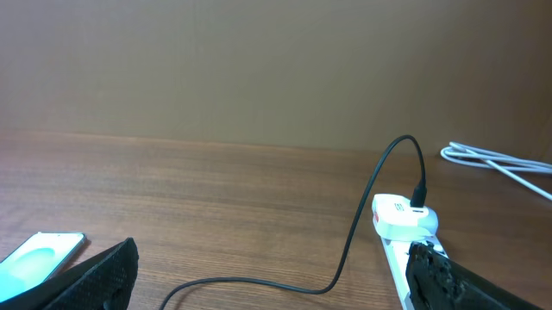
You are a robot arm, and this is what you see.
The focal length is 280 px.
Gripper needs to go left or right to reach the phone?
left
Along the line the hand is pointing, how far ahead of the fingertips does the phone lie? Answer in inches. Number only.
6.6
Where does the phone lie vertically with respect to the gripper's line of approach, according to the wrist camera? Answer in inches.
down 6.7
